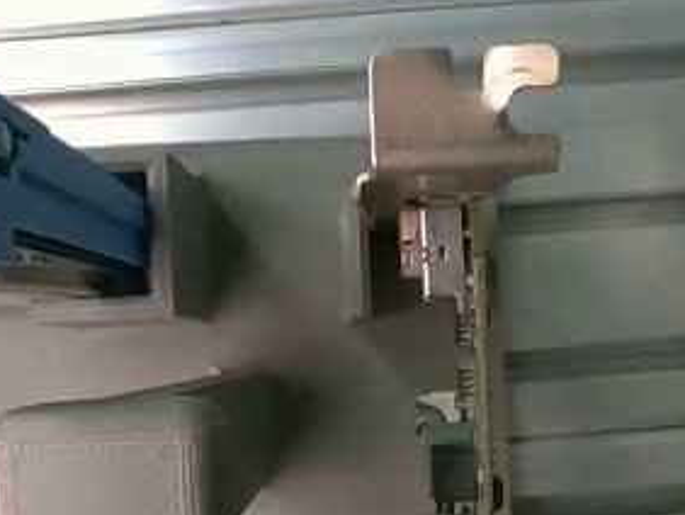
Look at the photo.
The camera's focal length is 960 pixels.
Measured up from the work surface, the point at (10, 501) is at 14.2 cm.
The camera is 25.7 cm above the work surface.
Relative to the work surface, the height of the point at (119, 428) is 14.2 cm.
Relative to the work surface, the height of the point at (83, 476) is 14.3 cm.
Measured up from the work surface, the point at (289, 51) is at 0.0 cm.
